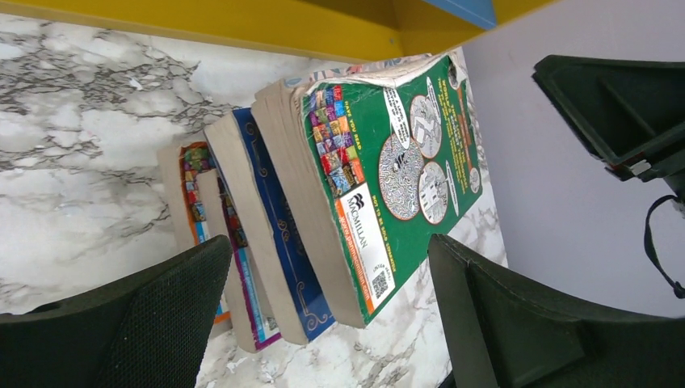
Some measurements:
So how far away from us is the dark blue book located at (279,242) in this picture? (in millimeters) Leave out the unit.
204

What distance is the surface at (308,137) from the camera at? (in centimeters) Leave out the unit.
16.0

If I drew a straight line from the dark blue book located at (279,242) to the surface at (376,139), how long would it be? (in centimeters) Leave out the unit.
8.2

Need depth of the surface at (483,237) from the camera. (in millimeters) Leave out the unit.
659

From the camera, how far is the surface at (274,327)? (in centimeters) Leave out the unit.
25.1

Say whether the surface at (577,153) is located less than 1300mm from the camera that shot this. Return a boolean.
True

